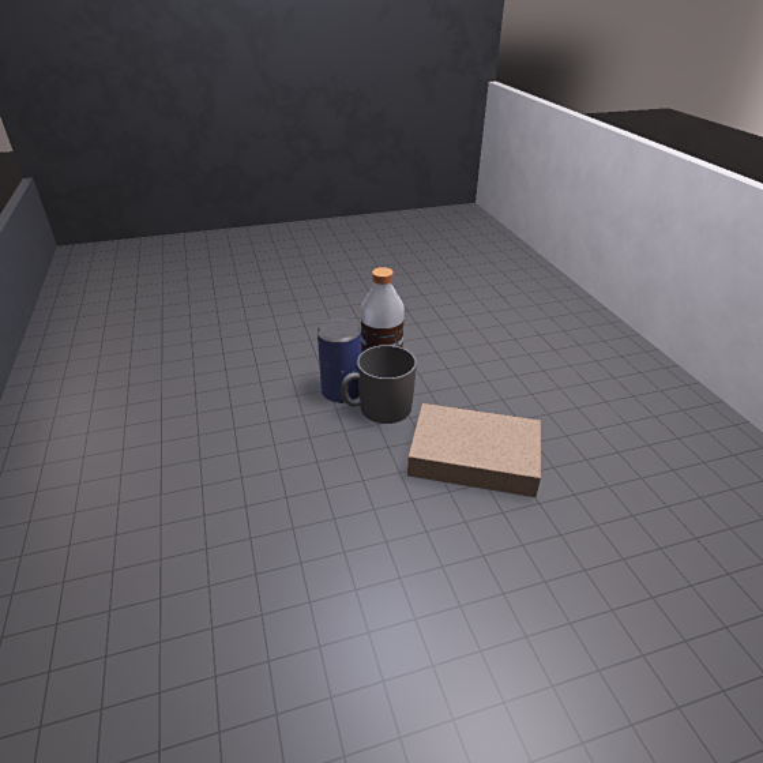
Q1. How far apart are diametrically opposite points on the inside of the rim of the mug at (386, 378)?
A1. Around 8.3 cm

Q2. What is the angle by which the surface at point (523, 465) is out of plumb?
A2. Around 90°

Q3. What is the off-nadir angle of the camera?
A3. Around 53°

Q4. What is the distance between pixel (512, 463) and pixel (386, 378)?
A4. Around 21.1 cm

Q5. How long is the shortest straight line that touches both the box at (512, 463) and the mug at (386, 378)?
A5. Around 2.2 cm

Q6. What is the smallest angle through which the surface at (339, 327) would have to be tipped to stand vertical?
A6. Around 90°

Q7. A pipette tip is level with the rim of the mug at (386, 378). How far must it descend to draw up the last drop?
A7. Around 8.4 cm

